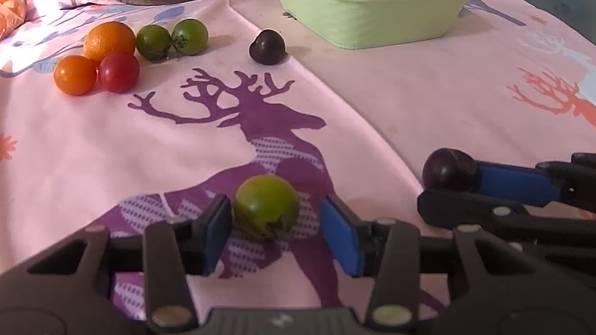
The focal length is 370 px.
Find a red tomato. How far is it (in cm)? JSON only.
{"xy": [119, 72], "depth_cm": 22.8}
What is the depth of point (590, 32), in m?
0.464
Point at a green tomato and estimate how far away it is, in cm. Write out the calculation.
Location: (266, 207)
Opposite edges: (267, 174), (267, 239)
Size in the image = 239 - 174 = 65 px
True size ~ 2.7 cm
Depth = focal length * true size / size in the image = 370 * 2.7 / 65 = 15.4 cm
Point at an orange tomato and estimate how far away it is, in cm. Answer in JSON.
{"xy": [75, 75], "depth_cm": 22.4}
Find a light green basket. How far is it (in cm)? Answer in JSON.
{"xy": [373, 22], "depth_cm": 27.7}
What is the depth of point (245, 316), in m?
0.059
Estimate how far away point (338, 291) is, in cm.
13.6
